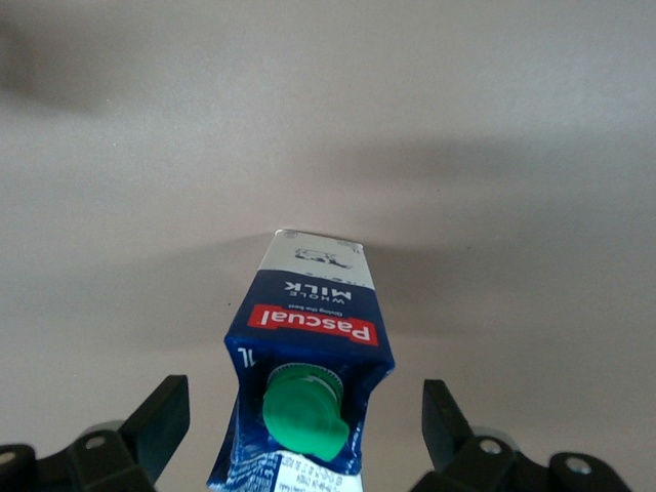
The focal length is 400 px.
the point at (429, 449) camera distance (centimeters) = 13.9
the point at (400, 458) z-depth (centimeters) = 41.1
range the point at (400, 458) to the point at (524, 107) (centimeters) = 35.5
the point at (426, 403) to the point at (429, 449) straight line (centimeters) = 1.5
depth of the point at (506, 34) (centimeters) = 30.1
